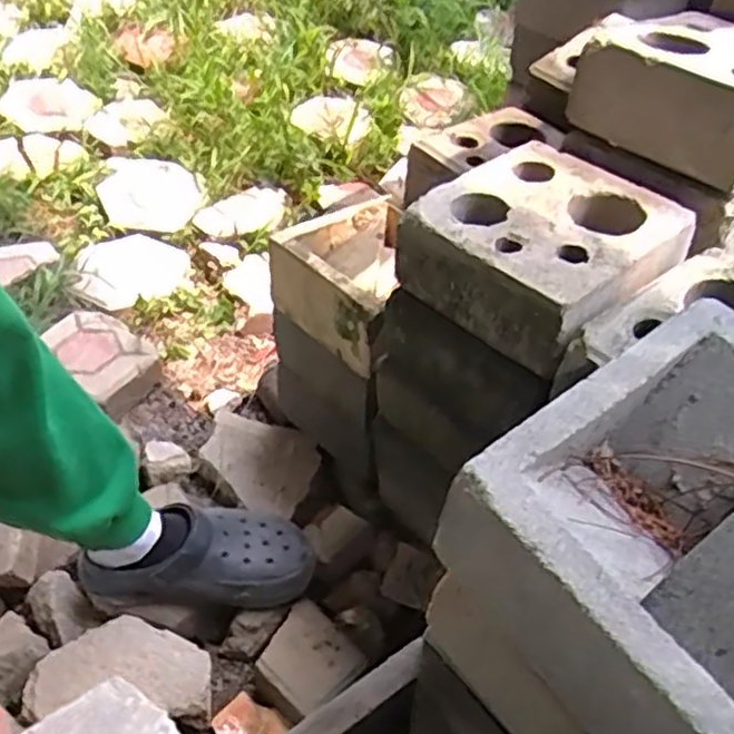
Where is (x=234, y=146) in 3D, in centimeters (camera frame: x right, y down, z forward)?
(-26.8, -44.5, 152.3)

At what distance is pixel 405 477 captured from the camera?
881 mm

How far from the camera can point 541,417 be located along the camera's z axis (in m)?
0.369

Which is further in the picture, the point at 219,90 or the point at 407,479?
the point at 219,90

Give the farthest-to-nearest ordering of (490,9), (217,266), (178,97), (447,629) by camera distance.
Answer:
(490,9) > (178,97) > (217,266) > (447,629)

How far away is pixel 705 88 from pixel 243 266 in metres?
0.873

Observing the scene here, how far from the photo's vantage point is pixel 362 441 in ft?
3.064

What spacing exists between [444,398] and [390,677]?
31.7 centimetres

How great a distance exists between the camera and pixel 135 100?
165.7 cm

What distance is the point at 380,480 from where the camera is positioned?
3.101ft

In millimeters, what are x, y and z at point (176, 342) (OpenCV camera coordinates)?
(-316, -40, 1238)

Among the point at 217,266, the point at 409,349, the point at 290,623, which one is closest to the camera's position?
the point at 409,349

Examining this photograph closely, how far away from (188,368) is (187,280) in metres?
0.214

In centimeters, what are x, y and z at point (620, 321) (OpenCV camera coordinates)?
(20.5, -3.7, 59.8)

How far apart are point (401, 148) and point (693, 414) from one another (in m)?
1.293

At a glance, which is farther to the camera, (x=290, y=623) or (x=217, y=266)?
(x=217, y=266)

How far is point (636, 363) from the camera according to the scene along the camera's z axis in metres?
0.392

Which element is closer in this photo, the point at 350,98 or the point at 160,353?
the point at 160,353

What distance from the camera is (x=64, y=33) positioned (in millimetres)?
1805

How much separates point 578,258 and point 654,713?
1.337 ft

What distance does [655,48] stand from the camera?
723 millimetres

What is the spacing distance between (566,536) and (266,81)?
5.147 ft

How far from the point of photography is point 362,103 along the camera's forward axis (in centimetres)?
166.4
